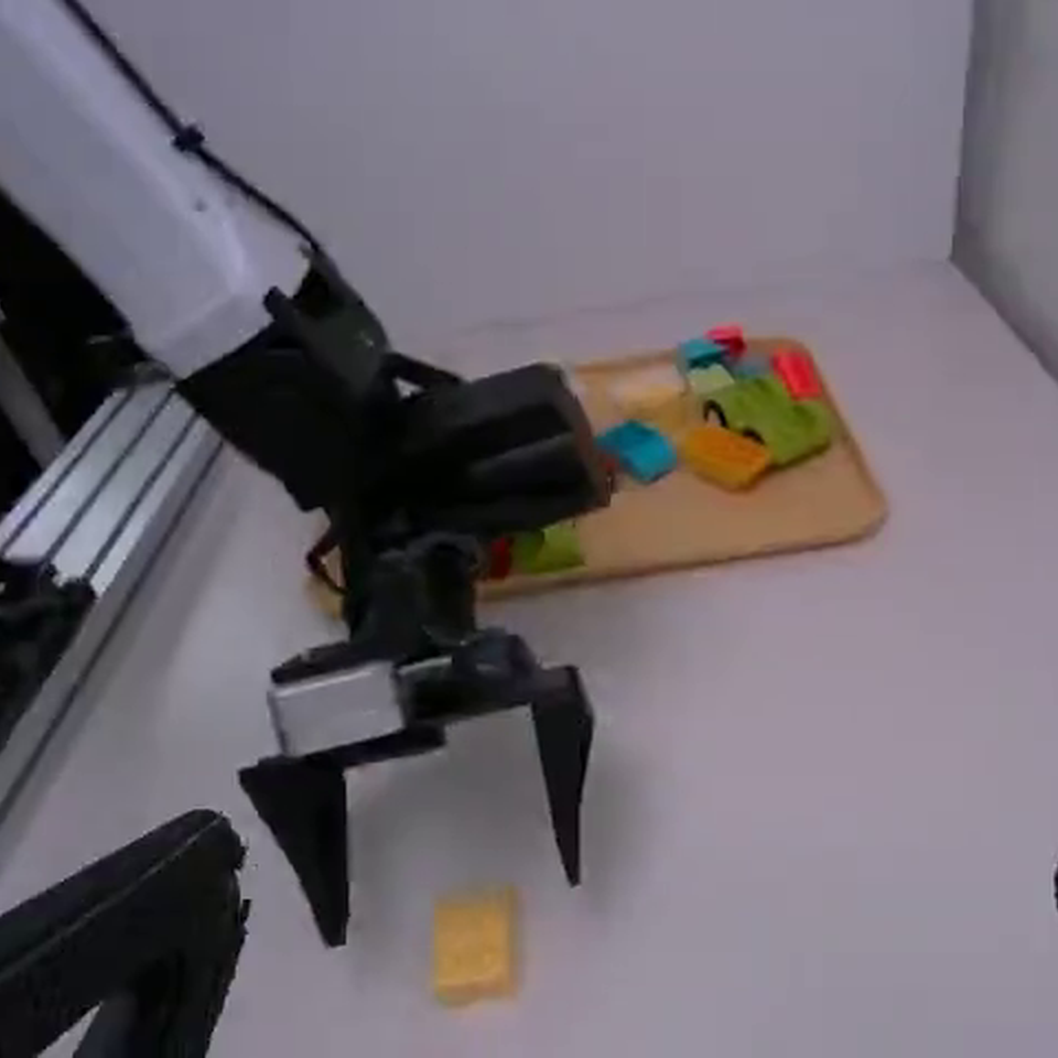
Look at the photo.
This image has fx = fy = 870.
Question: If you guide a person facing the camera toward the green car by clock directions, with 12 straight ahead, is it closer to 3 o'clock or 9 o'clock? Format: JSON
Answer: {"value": "9 o'clock"}

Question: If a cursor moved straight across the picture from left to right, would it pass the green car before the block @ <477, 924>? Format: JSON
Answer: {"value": "no"}

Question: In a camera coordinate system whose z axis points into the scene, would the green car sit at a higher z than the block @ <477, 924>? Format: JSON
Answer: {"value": "yes"}

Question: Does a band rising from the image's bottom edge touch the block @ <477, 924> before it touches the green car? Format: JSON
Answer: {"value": "yes"}

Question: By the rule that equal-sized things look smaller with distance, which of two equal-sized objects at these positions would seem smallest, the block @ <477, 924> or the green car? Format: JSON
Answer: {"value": "the green car"}

